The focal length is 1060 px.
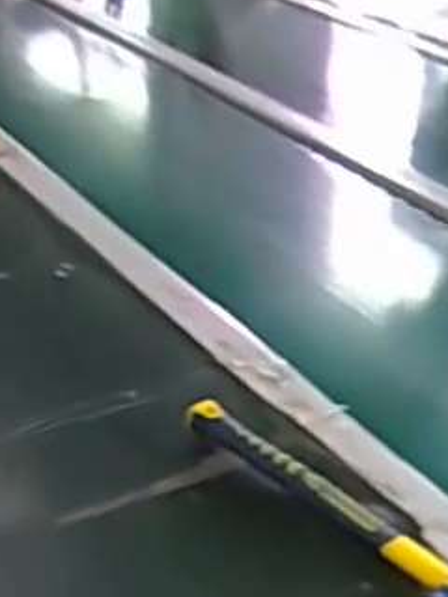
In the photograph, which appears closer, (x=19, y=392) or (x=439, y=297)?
(x=19, y=392)

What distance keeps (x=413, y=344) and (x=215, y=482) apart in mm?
1475

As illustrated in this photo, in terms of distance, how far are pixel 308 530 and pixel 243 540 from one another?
40 mm

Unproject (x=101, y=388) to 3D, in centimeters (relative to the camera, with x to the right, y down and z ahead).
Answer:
(-8.8, 6.6, 76.6)

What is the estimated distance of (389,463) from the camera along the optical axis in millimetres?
724

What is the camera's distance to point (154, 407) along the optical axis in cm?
77.3

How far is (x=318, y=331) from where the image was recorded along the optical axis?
2076mm

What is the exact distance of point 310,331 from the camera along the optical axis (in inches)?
81.62

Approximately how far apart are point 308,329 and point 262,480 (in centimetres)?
139.1

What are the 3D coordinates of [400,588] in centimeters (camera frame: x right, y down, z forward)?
(10.0, 16.3, 59.3)

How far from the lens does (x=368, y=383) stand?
214.5 centimetres

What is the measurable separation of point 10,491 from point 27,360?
99 mm

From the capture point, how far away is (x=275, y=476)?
68.3cm

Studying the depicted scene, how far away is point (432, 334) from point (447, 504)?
1.452 meters

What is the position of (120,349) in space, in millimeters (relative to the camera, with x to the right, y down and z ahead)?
(-79, 40, 813)

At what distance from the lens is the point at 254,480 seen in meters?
0.687

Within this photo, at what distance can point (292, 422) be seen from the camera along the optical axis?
0.758 m

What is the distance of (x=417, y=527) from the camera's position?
659 mm

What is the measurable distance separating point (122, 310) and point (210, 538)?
299 mm
